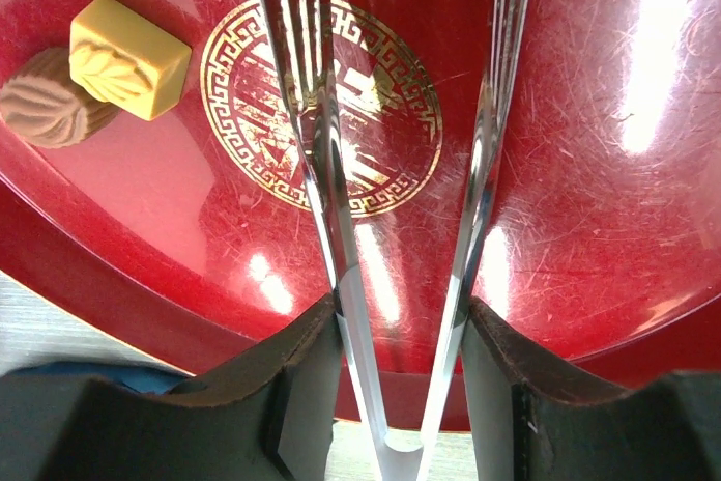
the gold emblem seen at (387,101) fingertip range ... 0.06 m
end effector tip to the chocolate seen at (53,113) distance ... 0.11 m
